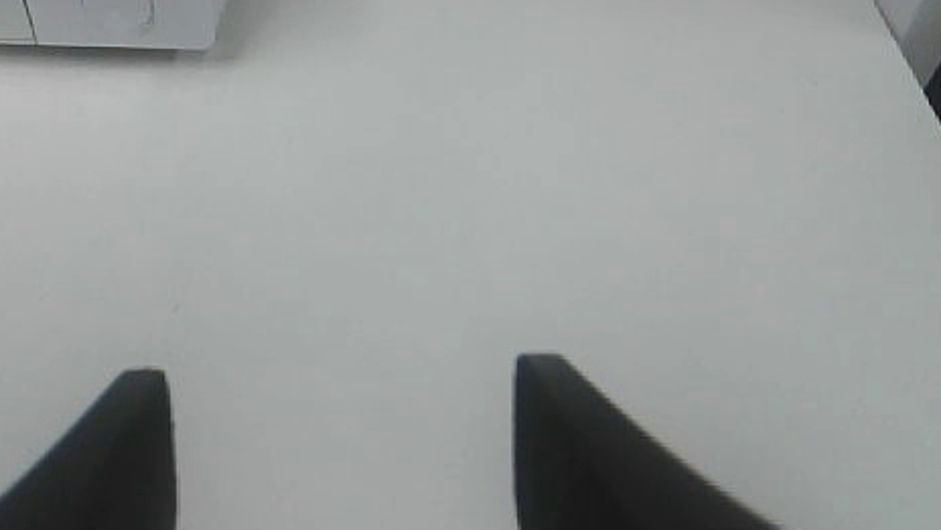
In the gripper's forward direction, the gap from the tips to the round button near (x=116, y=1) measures 0.396 metres.
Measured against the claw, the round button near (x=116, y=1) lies left.
